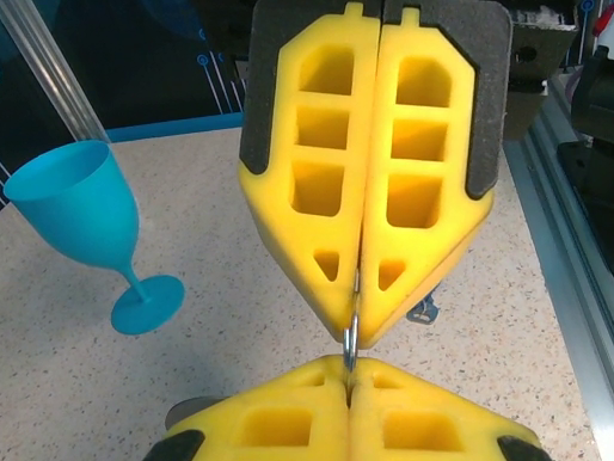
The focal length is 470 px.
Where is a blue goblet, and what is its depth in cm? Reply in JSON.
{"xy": [72, 191], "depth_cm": 33.3}
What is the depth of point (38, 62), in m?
0.73
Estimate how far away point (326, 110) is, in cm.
9.0
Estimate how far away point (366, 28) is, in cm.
9.1
